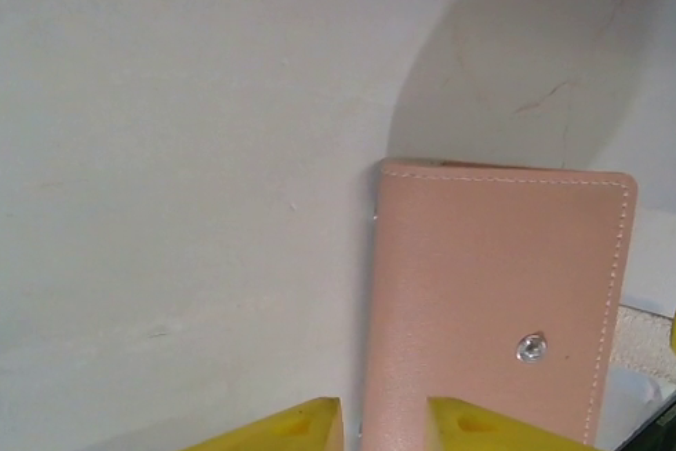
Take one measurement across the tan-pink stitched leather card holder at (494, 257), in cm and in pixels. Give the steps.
Actual size ≈ 7.3 cm
Opposite edges: (370, 324), (609, 341)
Size in pixels = √((609 - 370)² + (341 - 324)²) = 240 px
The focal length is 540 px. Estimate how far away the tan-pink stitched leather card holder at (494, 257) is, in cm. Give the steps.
Distance from the camera = focal length · actual size / size in pixels = 540 · 7.3 / 240 = 16.4 cm
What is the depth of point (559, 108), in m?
0.21
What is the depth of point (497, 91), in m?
0.19
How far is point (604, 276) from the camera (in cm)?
15.9
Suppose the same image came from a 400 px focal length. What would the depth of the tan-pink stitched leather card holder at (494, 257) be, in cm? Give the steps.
Distance from the camera = focal length · actual size / size in pixels = 400 · 7.3 / 240 = 12.2 cm
